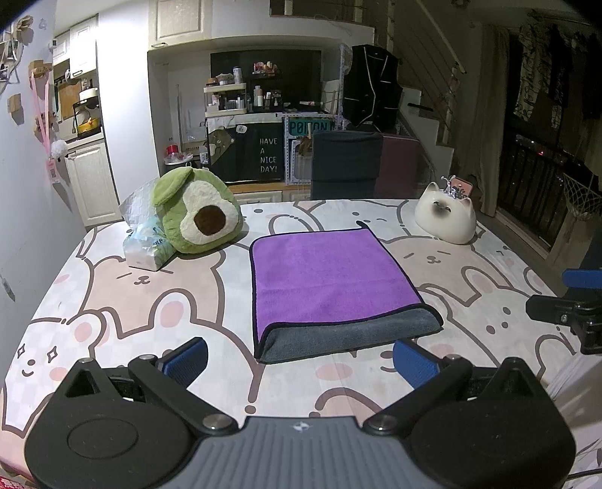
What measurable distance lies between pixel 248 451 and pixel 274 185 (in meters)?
2.35

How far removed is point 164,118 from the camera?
6.314 ft

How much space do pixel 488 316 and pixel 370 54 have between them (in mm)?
2075

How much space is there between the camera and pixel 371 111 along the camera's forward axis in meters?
1.88

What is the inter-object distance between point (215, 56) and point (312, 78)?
2.875ft

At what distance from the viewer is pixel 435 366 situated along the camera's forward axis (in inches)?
3.79

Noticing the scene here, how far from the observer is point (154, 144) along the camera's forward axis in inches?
70.65

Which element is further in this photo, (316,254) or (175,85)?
(175,85)

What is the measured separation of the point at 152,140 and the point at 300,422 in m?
2.32

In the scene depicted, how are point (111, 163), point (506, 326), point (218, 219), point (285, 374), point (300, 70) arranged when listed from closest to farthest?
point (285, 374) < point (506, 326) < point (218, 219) < point (111, 163) < point (300, 70)

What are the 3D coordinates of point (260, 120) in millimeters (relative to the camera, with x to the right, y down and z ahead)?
(-304, -1203, 1941)

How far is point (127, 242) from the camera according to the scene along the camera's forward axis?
49.7 centimetres

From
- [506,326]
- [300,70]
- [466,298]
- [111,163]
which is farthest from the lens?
[300,70]

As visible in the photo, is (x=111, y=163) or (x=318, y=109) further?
(x=318, y=109)

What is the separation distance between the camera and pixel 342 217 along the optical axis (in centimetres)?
72.0

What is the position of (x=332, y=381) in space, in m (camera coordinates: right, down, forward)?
(0.043, 0.142, 0.352)

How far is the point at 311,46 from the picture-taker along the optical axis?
1.80 m

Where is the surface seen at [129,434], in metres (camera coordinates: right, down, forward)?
(-0.039, 0.037, 0.049)

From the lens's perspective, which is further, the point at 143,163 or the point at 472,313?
the point at 143,163

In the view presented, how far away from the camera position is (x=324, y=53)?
1891mm

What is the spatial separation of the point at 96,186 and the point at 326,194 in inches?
78.36

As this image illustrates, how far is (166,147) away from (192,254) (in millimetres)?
2011

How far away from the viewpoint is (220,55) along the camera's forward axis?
177.6cm
